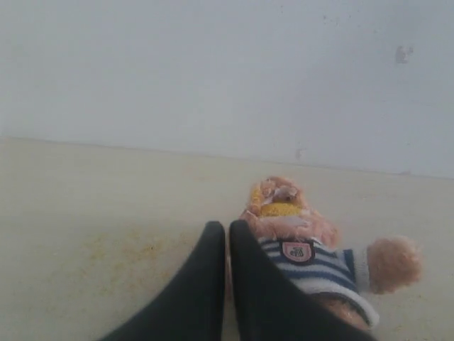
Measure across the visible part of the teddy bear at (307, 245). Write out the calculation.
Real size ≈ 16.4 cm
Endpoints: (243, 213), (395, 289)
Apparent size = √((395 − 243)² + (289 − 213)²) = 170 px
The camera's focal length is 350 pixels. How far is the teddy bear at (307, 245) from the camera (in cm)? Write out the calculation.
Depth = focal length × real size / apparent size = 350 × 16.4 / 170 = 33.8 cm
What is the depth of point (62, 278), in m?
0.375
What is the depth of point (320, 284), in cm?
28.1
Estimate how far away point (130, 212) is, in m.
0.502
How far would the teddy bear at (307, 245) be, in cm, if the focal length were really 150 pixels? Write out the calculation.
Depth = focal length × real size / apparent size = 150 × 16.4 / 170 = 14.5 cm
